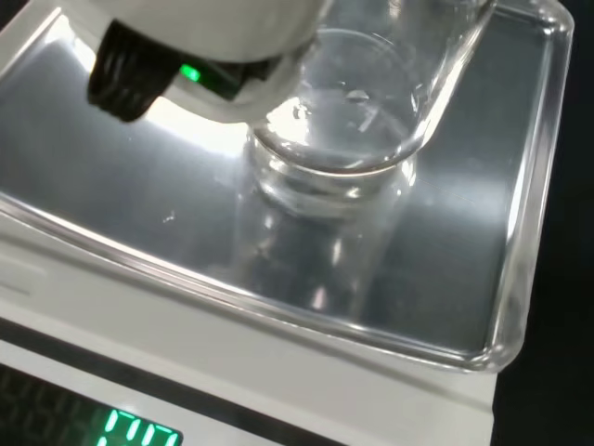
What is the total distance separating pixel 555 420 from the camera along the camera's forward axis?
7.64 inches

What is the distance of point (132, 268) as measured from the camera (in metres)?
0.176

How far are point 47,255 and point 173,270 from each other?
4.0 cm

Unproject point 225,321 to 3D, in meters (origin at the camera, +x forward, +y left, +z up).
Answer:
(0.173, 0.022, -0.030)

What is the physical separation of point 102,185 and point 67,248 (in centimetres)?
2.3

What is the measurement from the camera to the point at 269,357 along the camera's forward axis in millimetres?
169

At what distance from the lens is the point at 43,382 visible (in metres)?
0.165

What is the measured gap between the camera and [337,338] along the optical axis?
0.172 m

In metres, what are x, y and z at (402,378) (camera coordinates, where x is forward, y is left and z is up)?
(0.169, -0.031, -0.046)

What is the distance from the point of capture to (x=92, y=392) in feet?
0.540

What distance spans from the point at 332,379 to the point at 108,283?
74mm

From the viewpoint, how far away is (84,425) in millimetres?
163

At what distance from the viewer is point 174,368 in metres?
0.166

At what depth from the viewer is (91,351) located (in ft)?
0.550

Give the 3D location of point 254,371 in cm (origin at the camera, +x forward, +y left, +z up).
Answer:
(16.6, 1.3, -4.3)

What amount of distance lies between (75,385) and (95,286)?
0.029 meters

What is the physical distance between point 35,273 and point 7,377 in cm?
3.1

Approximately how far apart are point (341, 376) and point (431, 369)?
1.09 inches
